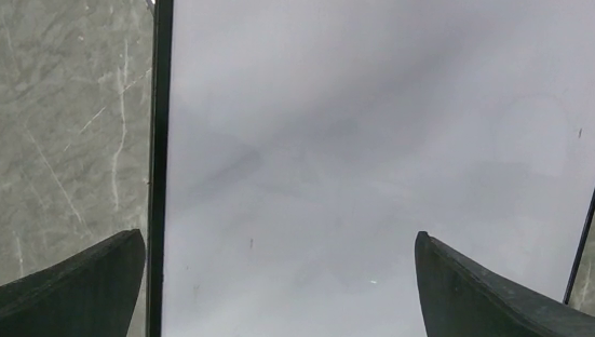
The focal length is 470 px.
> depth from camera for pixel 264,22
roughly 17.4 centimeters
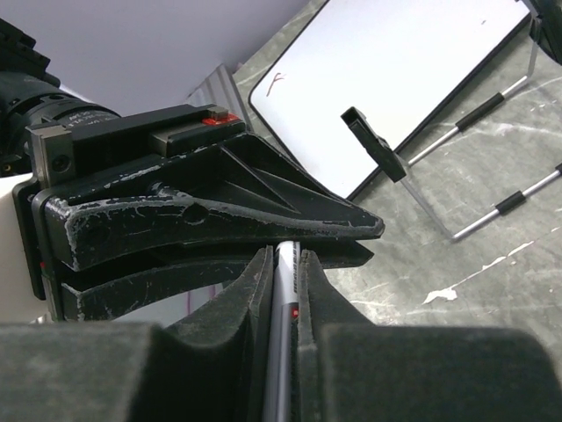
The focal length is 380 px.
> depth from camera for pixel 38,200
roughly 12.0 centimeters
